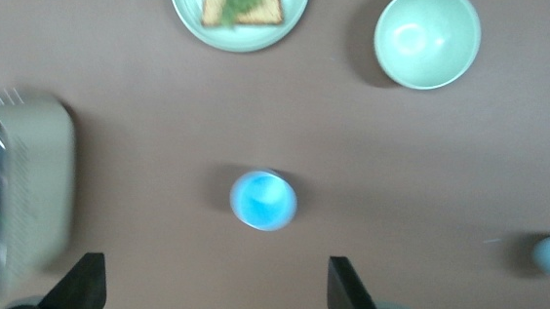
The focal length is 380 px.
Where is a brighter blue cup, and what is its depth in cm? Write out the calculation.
Position in the image: (262, 200)
Edge pixels: (263, 171), (263, 230)
Apparent span = 230 - 171 = 59 px
Actual span: about 8.8 cm
Depth = focal length * actual span / apparent span = 380 * 8.8 / 59 = 56.7 cm
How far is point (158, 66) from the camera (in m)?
0.568
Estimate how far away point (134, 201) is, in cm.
59.7
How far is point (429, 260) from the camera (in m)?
0.591
